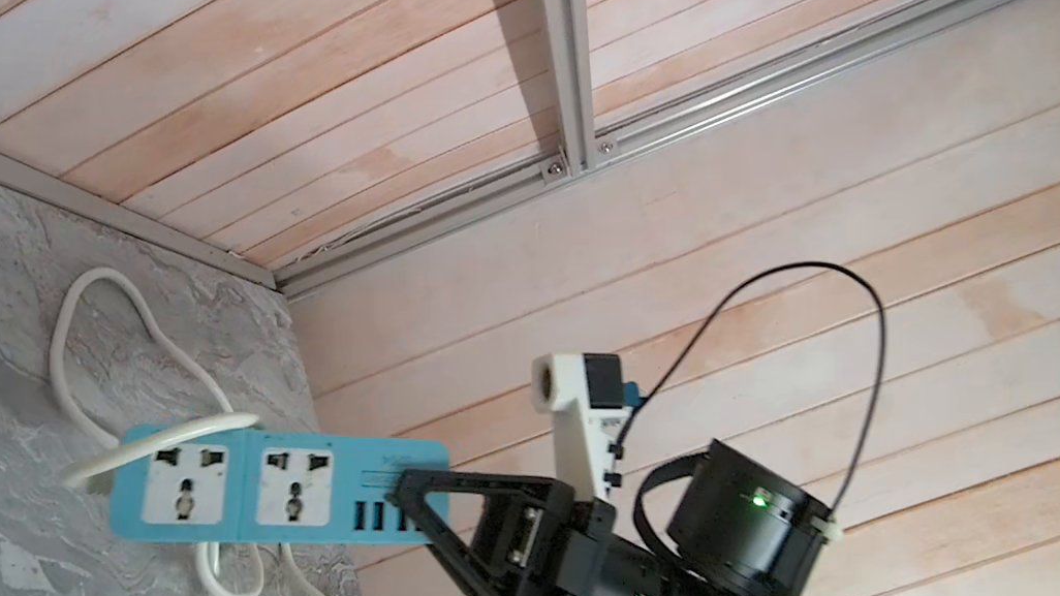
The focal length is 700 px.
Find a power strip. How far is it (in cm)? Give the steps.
Position in the image: (245, 483)
Endpoints: (114, 485), (392, 488)
Size in pixels = √((392 - 114)² + (488 - 485)²) = 278 px
True size ≈ 14.0 cm
Distance = focal length × true size / size in pixels = 700 × 14.0 / 278 = 35.3 cm
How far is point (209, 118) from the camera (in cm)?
51.6
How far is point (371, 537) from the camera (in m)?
0.354
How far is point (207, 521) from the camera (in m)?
0.349
